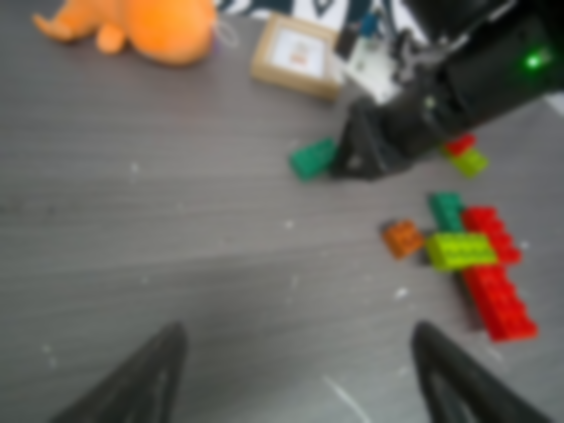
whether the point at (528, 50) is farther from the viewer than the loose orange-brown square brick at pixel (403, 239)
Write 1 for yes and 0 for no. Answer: 0
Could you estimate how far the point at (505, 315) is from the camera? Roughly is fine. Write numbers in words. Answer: Twenty-one centimetres.
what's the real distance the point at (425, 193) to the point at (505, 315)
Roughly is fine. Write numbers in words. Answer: Sixteen centimetres.
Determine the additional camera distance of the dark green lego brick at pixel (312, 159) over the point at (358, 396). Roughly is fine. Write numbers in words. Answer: Ten centimetres.
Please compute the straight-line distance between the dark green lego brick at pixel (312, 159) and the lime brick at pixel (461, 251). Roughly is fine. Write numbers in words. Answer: Eighteen centimetres.
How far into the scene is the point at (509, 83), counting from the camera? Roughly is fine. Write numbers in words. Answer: Fourteen centimetres.
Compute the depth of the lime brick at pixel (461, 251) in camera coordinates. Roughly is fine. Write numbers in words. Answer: Twenty-three centimetres.
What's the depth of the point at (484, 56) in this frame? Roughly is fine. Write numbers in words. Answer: Fourteen centimetres.
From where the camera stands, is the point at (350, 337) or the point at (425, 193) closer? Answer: The point at (350, 337).
